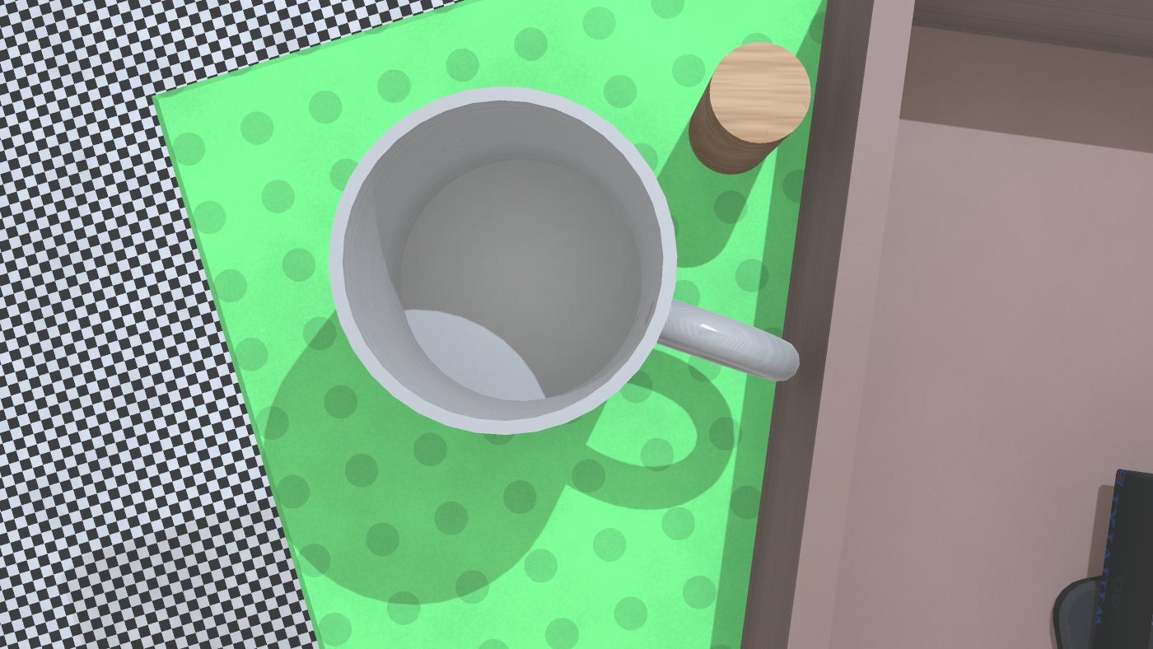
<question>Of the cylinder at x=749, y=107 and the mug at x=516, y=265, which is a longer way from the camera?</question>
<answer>The mug</answer>
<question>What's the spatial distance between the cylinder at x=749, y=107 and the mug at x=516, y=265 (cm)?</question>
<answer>Approx. 9.1 centimetres</answer>
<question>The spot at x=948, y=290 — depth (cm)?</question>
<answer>Approx. 40.0 centimetres</answer>
